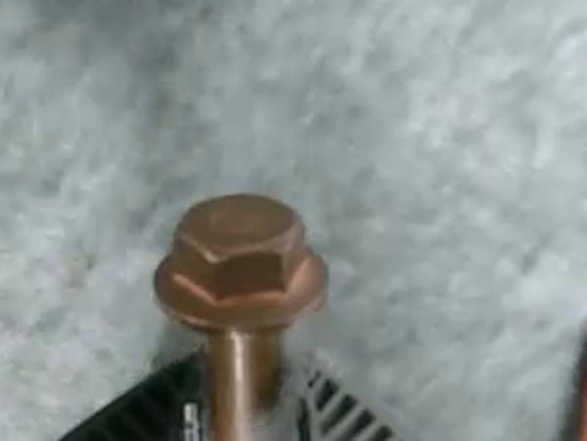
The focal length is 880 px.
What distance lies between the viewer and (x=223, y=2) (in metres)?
0.175

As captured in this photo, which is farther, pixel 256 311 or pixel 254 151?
pixel 254 151

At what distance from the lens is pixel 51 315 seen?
6.96 inches

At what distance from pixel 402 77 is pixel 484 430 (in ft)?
0.262

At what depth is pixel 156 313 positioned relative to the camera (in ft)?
0.593

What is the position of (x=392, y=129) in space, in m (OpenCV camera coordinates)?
(0.021, -0.019, 0.184)

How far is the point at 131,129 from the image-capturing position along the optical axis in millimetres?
175

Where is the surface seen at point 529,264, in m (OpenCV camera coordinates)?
(0.051, 0.010, 0.194)

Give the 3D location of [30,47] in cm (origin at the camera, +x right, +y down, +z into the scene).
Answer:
(-5.1, -3.3, 17.0)

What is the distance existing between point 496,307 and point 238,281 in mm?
97

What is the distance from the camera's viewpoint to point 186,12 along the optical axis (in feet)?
0.570

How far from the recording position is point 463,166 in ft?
0.618

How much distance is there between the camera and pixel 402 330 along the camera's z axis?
19.1 cm

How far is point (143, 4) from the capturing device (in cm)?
17.2

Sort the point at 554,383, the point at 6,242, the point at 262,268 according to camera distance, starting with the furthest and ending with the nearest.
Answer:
1. the point at 554,383
2. the point at 6,242
3. the point at 262,268

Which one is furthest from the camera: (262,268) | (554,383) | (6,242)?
(554,383)

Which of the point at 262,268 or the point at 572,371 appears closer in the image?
the point at 262,268

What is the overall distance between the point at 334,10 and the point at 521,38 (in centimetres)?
4.0

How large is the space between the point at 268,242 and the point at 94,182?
0.241 feet

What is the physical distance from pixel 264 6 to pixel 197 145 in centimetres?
3.0

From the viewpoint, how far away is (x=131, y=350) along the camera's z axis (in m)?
0.181

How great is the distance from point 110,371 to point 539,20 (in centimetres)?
11.5

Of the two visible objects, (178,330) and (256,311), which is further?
(178,330)
